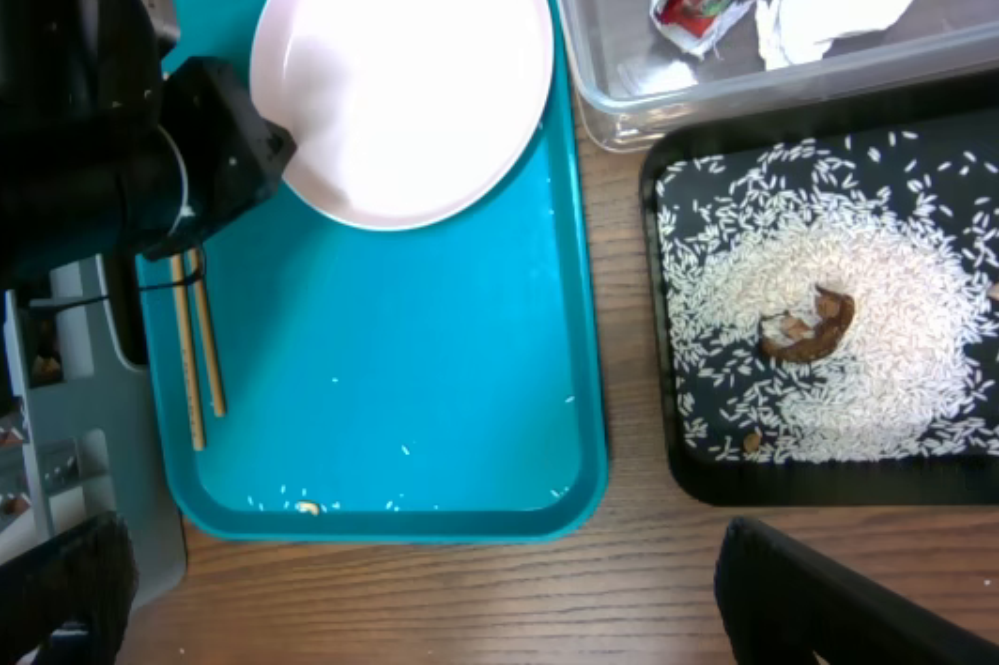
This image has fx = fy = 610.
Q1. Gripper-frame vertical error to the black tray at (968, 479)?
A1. 11.9 centimetres down

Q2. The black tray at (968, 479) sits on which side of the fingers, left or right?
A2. Right

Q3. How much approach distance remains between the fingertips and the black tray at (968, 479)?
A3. About 16.6 centimetres

